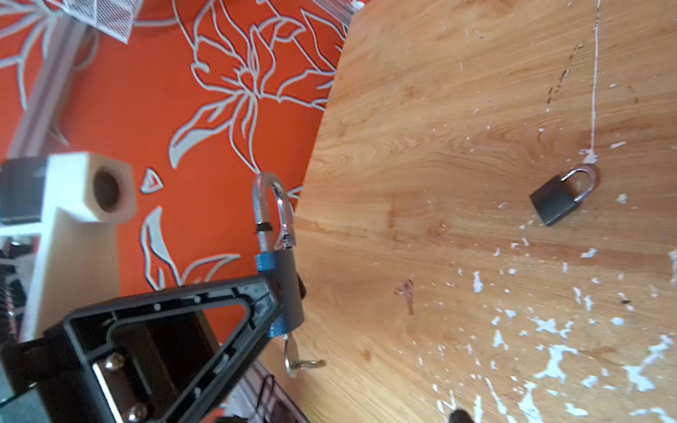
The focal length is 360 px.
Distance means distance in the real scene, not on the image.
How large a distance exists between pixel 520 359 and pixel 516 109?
0.754 ft

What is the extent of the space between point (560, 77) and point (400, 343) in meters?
0.304

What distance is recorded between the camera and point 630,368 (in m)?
0.215

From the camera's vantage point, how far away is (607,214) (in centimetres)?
25.5

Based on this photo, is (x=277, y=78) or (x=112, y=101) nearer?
(x=112, y=101)

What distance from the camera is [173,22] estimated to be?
2.283ft

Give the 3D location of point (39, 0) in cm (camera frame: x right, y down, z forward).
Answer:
(-45.0, -29.9, 60.5)

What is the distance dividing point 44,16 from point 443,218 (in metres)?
0.669

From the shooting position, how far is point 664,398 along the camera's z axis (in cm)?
19.7

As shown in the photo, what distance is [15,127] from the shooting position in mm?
596

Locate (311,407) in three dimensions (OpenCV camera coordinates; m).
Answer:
(-0.037, 0.261, 0.507)

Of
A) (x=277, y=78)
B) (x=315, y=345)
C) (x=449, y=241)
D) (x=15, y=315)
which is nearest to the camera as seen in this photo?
(x=15, y=315)

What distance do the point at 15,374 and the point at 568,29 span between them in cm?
45.0

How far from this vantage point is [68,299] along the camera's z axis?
18.1cm

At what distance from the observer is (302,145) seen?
2.703 feet

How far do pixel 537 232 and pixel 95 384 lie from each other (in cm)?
31.2

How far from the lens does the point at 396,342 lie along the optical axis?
404 mm

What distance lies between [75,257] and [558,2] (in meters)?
0.448

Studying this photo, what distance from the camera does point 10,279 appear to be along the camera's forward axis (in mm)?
179

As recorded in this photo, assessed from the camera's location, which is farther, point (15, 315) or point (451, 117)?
point (451, 117)

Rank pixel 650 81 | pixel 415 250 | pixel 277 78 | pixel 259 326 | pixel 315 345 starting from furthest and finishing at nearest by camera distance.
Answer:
pixel 277 78 → pixel 315 345 → pixel 415 250 → pixel 650 81 → pixel 259 326

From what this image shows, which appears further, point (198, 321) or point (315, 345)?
point (315, 345)

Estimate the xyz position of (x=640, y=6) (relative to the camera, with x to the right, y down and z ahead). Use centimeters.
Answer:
(25.3, -16.0, 28.1)
